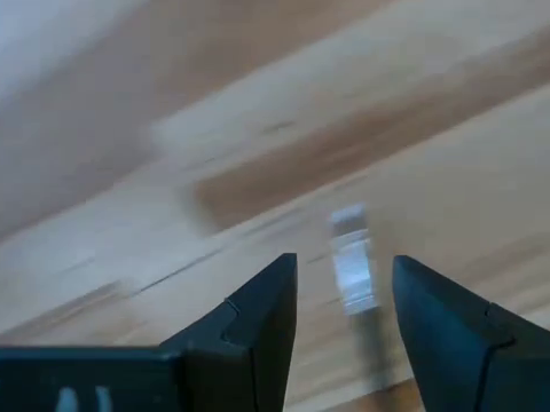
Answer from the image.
> Along the approach direction, how far must the gripper still advance to reach the blurred silver ferrule @ (350, 269) (metres)?
0.024 m
